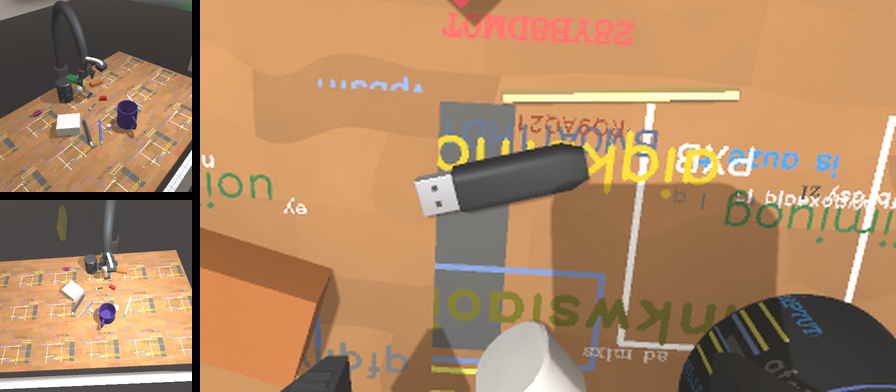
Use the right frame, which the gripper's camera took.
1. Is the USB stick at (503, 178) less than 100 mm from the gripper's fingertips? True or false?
True
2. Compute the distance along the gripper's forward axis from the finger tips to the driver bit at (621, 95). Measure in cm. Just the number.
7.6
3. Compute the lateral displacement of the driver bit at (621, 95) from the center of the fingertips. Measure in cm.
right by 3.2
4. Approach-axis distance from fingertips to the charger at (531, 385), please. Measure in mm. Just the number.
44
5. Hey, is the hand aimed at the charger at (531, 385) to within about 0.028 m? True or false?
False
